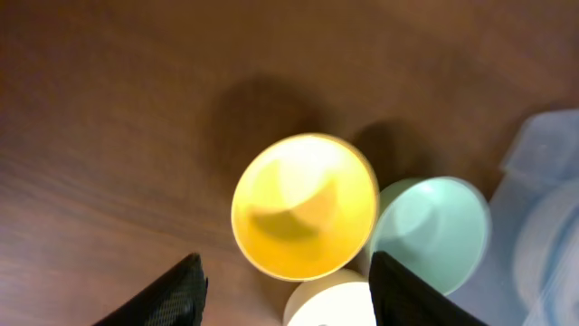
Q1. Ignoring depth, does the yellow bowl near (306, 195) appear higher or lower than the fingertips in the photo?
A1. The yellow bowl near (306, 195) is higher in the photo.

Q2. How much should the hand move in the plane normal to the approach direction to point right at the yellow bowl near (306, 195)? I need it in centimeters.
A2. Go 1.5 cm right and 8.0 cm down.

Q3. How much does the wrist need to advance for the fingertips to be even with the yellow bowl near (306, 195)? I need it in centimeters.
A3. Something like 17.1 cm.

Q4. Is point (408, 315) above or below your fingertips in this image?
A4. Point (408, 315) appears below the fingertips in the image.

